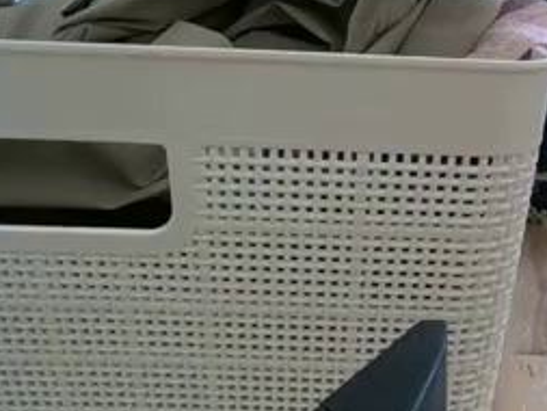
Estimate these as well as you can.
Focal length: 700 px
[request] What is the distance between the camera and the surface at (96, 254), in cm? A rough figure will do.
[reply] 21 cm
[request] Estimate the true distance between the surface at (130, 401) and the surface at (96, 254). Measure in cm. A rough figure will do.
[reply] 5 cm
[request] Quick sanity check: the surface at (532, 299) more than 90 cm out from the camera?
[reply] No
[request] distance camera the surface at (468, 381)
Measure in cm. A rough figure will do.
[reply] 21 cm
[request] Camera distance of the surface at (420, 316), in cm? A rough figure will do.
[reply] 20 cm
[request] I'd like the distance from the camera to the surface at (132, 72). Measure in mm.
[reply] 179 mm
